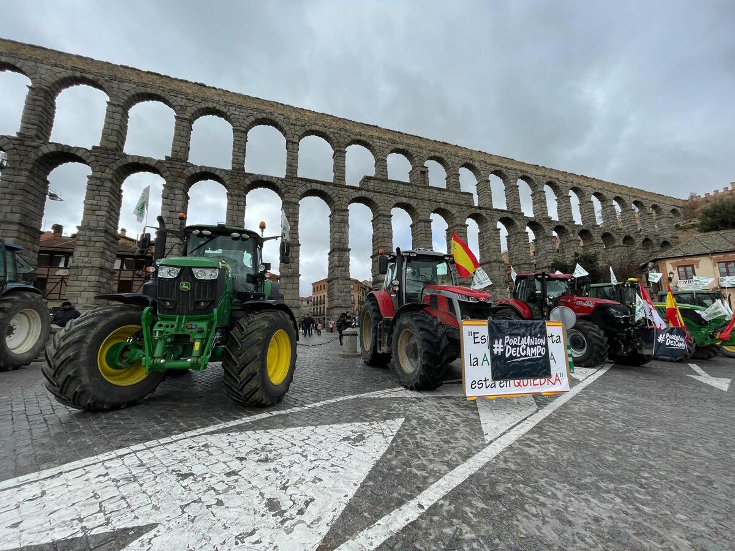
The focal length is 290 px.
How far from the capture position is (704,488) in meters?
2.12

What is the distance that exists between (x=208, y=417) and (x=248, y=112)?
76.9 feet

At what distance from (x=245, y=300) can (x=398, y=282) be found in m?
3.03

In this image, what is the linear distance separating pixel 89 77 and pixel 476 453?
27887 mm

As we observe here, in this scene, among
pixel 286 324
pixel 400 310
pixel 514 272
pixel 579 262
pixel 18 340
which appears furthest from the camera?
pixel 579 262

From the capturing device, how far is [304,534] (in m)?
1.57

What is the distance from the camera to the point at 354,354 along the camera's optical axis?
30.1 feet

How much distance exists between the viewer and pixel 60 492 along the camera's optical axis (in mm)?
1942

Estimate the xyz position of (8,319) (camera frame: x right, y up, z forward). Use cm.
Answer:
(-748, -92, 600)

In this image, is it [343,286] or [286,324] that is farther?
[343,286]

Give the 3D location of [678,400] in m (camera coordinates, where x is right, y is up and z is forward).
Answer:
(4.97, -1.99, 4.60)

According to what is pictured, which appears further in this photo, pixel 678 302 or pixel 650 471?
pixel 678 302

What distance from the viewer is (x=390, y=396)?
4.52 metres

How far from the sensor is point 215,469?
7.40ft

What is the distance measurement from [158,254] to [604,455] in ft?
20.0

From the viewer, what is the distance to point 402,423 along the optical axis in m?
3.33

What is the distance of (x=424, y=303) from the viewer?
5344 mm

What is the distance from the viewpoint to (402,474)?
225cm

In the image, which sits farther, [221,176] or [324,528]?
[221,176]

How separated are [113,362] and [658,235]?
48263 mm

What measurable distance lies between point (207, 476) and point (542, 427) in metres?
3.39

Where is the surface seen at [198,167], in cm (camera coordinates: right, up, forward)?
(-1132, 722, 1927)

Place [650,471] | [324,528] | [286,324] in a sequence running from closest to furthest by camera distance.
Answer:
[324,528] → [650,471] → [286,324]
